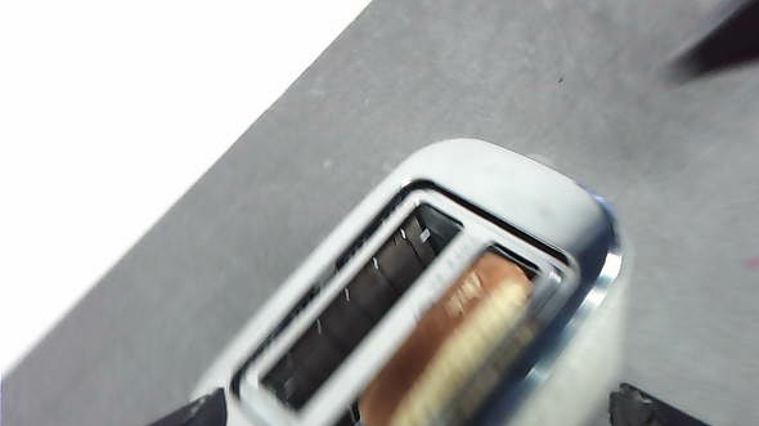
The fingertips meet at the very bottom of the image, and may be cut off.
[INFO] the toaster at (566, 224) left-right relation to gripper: right
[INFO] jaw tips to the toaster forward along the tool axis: 183 mm
